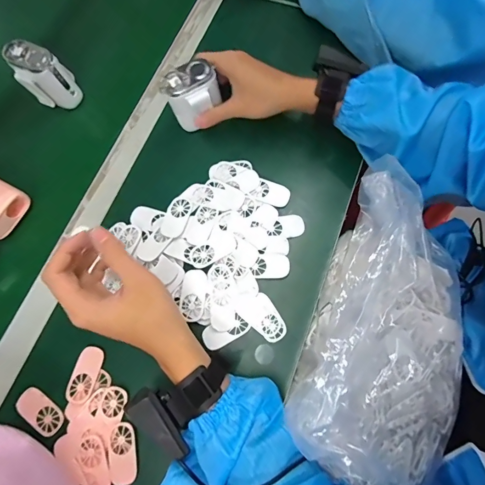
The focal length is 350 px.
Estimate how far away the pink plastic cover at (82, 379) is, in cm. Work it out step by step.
Endpoints: (95, 346), (75, 404)
Actual span ≈ 6.9 cm
Span in the image = √((95 − 75)² + (404 − 346)²) = 61 px
Depth = focal length × actual span ÷ span in the image = 350 × 6.9 ÷ 61 = 39.6 cm
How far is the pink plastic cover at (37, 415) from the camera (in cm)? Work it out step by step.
Endpoints: (21, 394), (59, 430)
Actual span ≈ 5.7 cm
Span in the image = √((59 − 21)² + (430 − 394)²) = 52 px
Depth = focal length × actual span ÷ span in the image = 350 × 5.7 ÷ 52 = 38.4 cm
